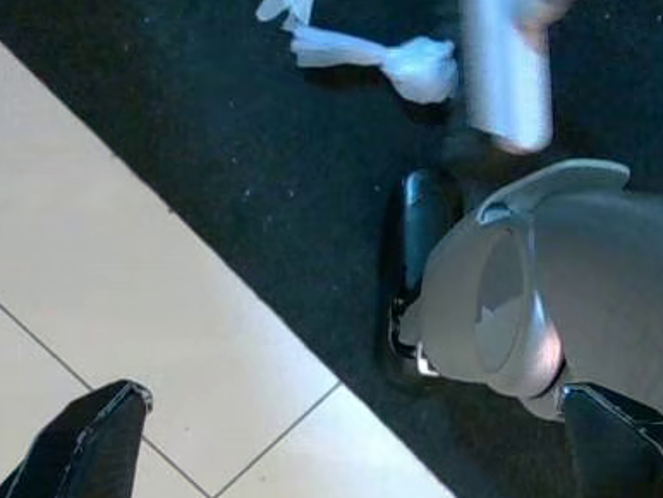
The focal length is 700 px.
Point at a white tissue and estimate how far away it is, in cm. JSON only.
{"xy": [419, 67], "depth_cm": 57.0}
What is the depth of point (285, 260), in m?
0.64
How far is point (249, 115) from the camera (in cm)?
61.0
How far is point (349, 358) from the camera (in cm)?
65.9
